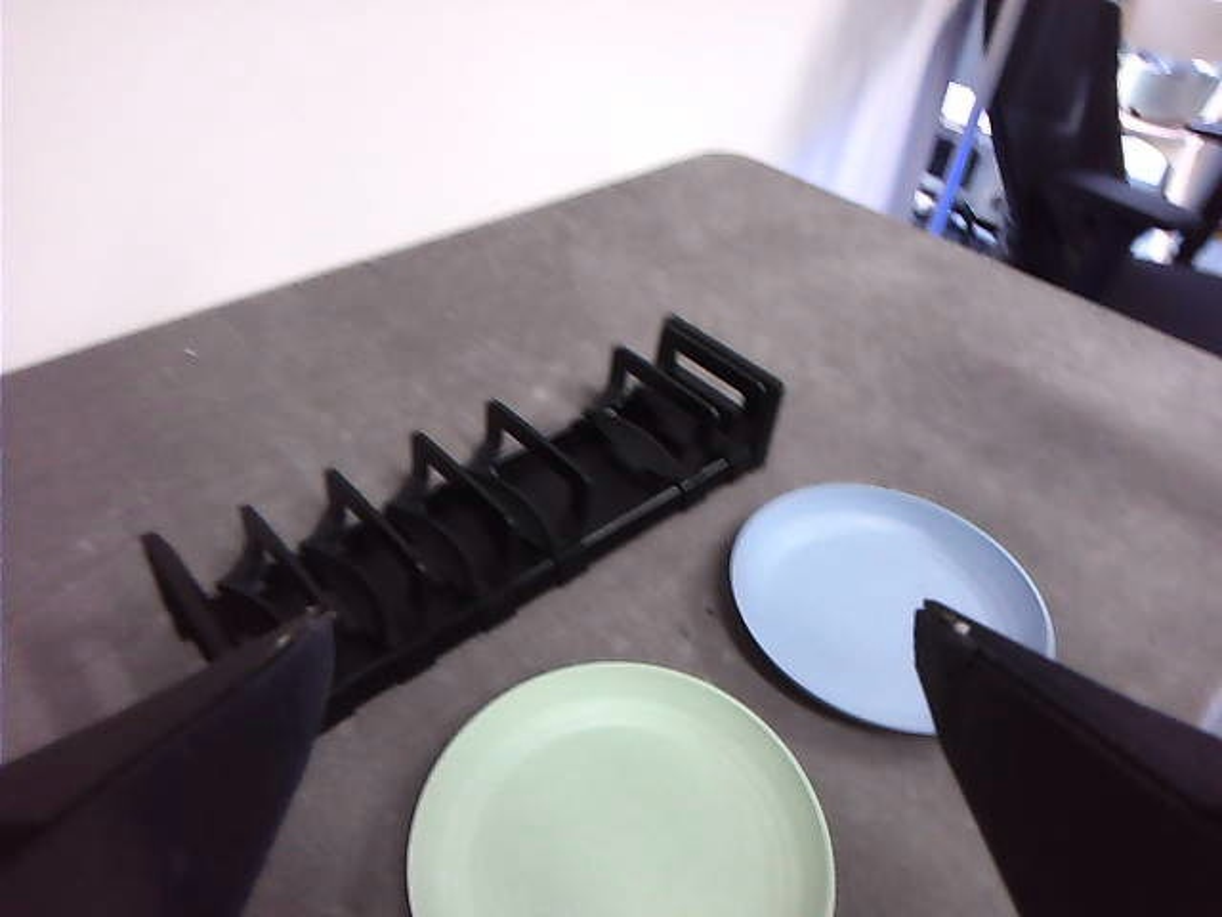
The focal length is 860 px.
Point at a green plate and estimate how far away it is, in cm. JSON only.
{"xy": [613, 788], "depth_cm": 45.9}
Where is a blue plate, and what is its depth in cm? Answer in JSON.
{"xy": [833, 562], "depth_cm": 59.7}
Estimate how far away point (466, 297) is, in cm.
82.2
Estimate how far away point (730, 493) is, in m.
0.644
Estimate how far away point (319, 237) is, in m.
0.817
